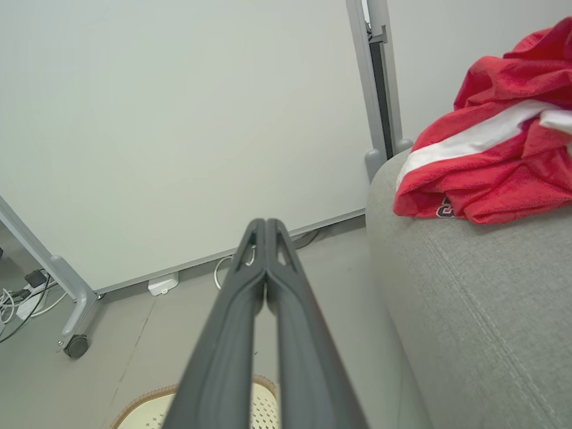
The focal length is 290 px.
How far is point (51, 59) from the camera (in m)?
0.60
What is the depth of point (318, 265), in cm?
81.7
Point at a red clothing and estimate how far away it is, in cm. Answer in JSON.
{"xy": [538, 146], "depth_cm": 21.4}
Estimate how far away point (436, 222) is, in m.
0.31
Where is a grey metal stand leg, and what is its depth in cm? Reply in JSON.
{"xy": [72, 343], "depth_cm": 81.8}
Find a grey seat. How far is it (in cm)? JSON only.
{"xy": [517, 297], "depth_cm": 20.9}
